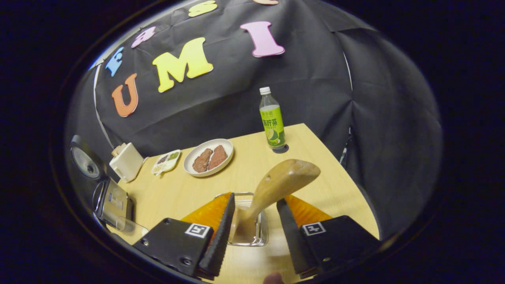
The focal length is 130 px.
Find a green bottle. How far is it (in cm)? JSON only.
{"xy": [269, 105], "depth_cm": 32.5}
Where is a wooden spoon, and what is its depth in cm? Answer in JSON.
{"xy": [293, 174], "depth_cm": 7.8}
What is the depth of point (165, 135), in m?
0.65
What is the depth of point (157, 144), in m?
0.68
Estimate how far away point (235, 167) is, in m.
0.38
